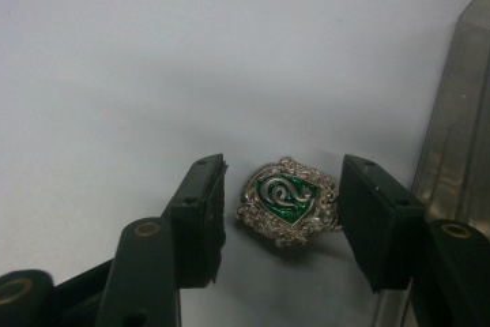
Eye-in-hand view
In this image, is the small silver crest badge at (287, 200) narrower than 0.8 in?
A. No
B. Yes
A
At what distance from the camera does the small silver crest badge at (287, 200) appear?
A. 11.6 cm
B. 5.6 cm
A
